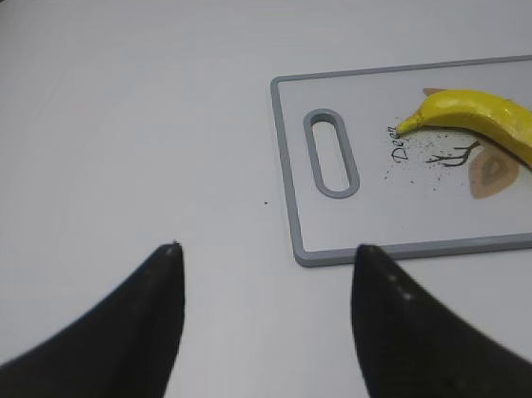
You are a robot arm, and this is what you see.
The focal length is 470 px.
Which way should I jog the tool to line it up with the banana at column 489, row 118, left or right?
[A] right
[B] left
[A]
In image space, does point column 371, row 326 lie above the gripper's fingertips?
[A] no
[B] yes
[A]
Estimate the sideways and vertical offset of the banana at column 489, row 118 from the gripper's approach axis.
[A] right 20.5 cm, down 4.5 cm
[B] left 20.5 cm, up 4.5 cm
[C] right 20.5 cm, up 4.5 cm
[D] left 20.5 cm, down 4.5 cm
[A]
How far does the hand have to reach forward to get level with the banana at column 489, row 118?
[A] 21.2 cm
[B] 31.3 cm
[B]
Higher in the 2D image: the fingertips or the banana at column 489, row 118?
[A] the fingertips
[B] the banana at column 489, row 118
[B]
